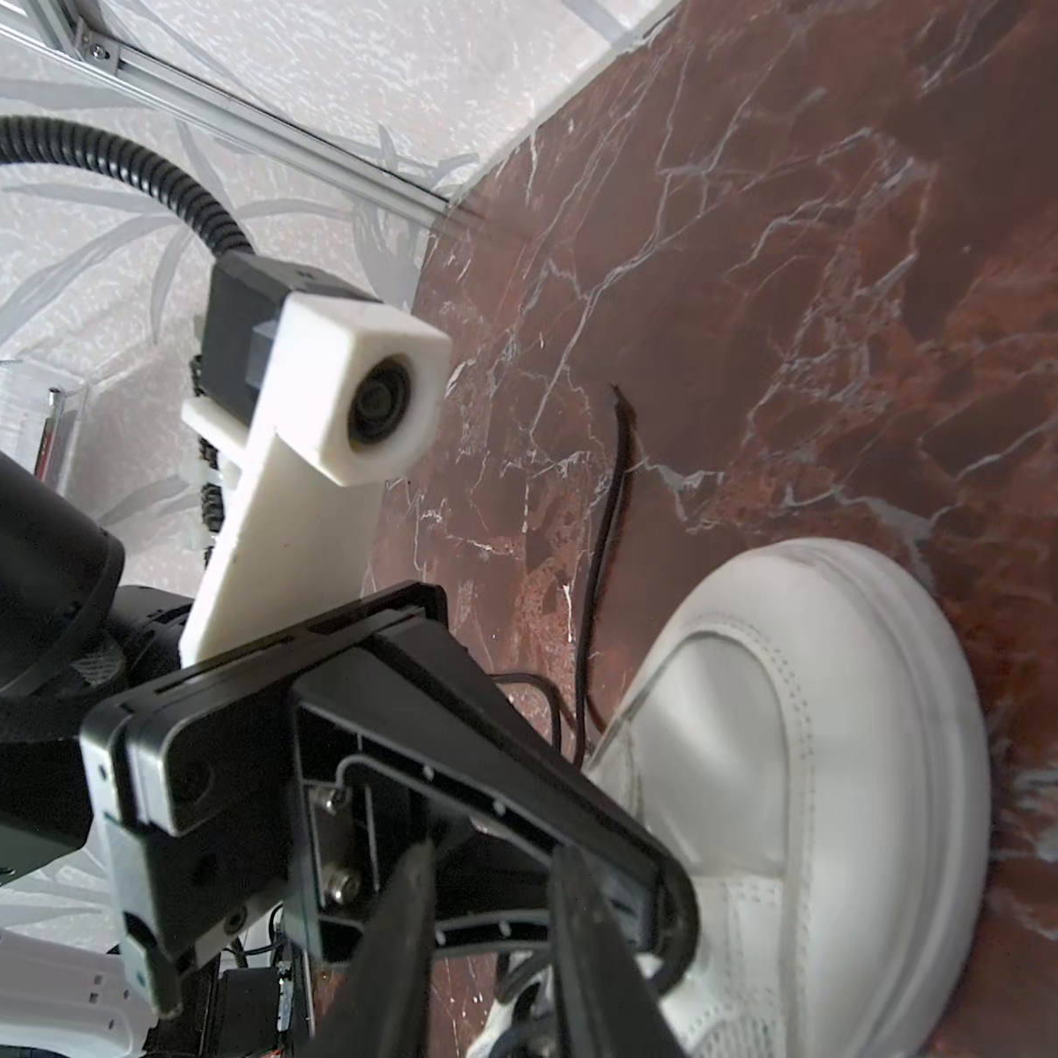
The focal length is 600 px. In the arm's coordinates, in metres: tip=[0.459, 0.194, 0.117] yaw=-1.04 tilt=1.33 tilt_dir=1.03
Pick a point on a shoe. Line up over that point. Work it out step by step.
Shoe: pixel (803, 778)
Where the gripper would land: (644, 879)
Error right in the image ≈ 0.016 m
Error up in the image ≈ 0.016 m
Image right, in the arm's axes = (cos(yaw), sin(yaw)) = (cos(-1.04), sin(-1.04)) = (0.506, -0.862)
Image up, in the arm's axes = (-sin(yaw), cos(yaw)) = (0.862, 0.506)
Move = error right * image right + error up * image up = 0.016 * (0.506, -0.862) + 0.016 * (0.862, 0.506) = (0.022, -0.006) m
Target = tip + move = (0.459, 0.194) + (0.022, -0.006) = (0.481, 0.188) m
Length of the move = sqrt(0.022^2 + (-0.006)^2) = 0.023 m
Lined up before the move (within 0.02 m)? 0.023 >= 0.02, so no
